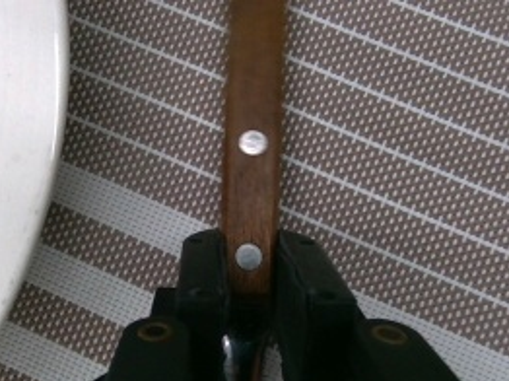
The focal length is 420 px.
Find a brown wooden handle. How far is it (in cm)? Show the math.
Location: (249, 203)
Edge pixels: (223, 146), (280, 148)
Apparent size = √((280 − 223)² + (148 − 146)²) = 57 px
Actual size ≈ 1.2 cm
Distance from the camera = focal length × actual size ÷ apparent size = 420 × 1.2 ÷ 57 = 8.8 cm
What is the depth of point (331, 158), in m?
0.113
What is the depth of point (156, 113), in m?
0.115
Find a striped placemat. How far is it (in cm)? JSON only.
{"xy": [449, 158], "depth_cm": 11.1}
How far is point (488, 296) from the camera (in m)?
0.108
